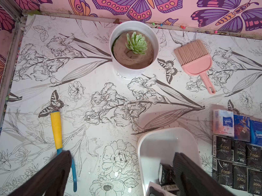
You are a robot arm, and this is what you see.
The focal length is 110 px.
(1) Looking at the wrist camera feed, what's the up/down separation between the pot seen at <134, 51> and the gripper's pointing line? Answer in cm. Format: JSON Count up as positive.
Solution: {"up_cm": 5.8}
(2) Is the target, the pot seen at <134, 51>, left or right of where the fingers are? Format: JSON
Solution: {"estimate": "right"}
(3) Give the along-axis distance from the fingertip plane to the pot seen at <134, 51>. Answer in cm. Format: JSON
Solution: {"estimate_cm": 23.0}
